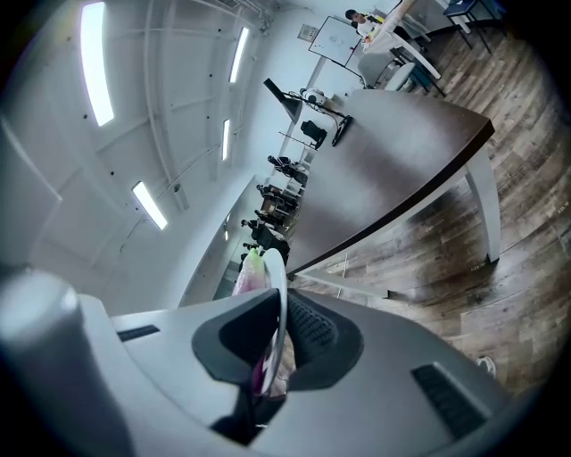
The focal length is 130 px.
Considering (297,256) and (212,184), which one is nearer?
(297,256)

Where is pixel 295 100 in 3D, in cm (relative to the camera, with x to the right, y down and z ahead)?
(6.6, -69.7, 59.5)

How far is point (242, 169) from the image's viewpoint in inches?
206.85

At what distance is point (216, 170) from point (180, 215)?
6.413 ft

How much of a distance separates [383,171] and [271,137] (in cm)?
482.4

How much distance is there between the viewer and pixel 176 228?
135.78 inches

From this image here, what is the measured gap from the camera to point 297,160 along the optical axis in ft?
14.961

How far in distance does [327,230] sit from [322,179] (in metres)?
0.408

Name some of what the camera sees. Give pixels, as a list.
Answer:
- plate (280, 291)
- eggplant (251, 272)

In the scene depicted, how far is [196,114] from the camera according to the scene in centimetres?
236.0

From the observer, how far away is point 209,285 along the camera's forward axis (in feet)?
14.715

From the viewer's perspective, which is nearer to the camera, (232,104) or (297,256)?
(297,256)

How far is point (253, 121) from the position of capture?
3.756m

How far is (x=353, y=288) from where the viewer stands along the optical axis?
0.693 m

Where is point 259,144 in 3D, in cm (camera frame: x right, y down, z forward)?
(-88.4, -290.7, 438.8)

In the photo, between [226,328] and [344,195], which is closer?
[226,328]

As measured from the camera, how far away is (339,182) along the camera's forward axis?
483mm

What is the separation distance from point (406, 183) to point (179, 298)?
442.0 centimetres
